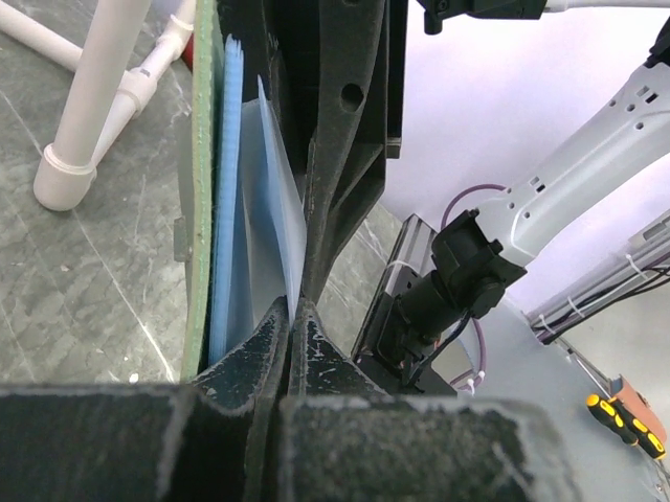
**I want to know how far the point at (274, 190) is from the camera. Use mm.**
About 142 mm.

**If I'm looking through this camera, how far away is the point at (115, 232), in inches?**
About 14.1 in.

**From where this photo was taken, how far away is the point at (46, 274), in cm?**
About 29.7 cm.

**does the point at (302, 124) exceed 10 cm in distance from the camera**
Yes.

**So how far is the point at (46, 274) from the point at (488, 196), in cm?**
About 64.3 cm.

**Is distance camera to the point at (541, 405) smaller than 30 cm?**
No.

